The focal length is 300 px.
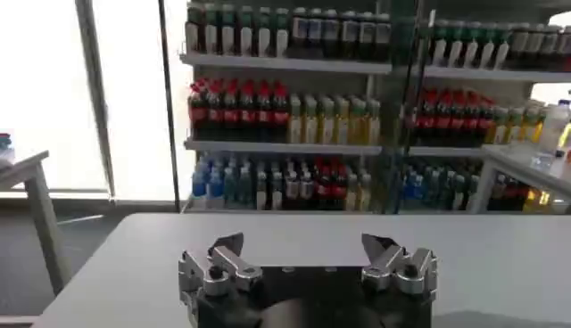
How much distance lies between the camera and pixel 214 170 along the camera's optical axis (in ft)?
4.53

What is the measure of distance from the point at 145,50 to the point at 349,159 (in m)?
1.35

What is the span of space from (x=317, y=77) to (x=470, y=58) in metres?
0.71

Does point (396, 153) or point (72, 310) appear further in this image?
point (396, 153)

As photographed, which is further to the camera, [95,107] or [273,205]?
[95,107]

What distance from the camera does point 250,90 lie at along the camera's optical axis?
129.2 centimetres

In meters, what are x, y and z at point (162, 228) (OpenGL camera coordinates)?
(-0.222, -0.109, -0.527)

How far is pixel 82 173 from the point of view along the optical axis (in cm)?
200.5

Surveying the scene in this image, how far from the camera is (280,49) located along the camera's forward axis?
1.22 metres

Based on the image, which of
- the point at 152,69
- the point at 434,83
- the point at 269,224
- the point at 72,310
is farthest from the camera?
the point at 152,69

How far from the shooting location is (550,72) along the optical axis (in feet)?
4.33

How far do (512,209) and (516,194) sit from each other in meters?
0.08

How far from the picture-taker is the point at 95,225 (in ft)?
6.49

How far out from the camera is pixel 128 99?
1.83 metres

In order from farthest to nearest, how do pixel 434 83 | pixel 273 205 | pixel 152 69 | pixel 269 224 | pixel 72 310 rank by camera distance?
1. pixel 152 69
2. pixel 434 83
3. pixel 273 205
4. pixel 269 224
5. pixel 72 310

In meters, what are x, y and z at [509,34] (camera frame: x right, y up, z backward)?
(0.979, 0.585, -1.279)

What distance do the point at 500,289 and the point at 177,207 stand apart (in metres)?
1.15

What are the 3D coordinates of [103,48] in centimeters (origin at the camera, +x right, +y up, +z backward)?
(-108.5, 70.6, -172.7)

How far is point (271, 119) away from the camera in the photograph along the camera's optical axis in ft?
4.21

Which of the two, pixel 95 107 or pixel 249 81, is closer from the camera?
pixel 249 81

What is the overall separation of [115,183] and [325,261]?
2.00m

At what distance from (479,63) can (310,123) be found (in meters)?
0.81

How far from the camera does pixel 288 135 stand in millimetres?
1323
